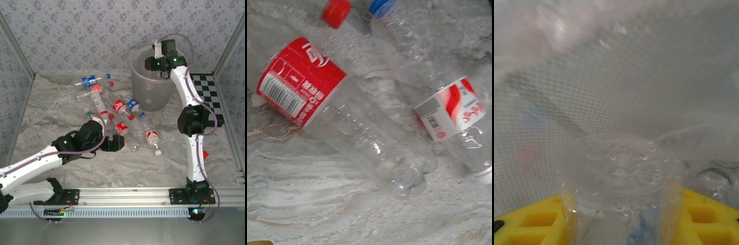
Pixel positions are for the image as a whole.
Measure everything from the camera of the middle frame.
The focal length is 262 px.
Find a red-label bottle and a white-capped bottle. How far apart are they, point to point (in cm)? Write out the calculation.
Red-label bottle: at (303, 78), depth ≈ 19.4 cm
White-capped bottle: at (452, 109), depth ≈ 26.9 cm
Gap across the image ≈ 12.7 cm
Depth gap = 26.9 - 19.4 = 7.5 cm
Distance = √(gap across the image² + depth gap²) = √(12.7² + 7.5²) = 14.7 cm
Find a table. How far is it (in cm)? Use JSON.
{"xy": [283, 209], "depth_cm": 22.5}
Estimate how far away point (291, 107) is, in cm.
20.2
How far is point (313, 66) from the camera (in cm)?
19.9
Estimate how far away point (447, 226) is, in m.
0.306
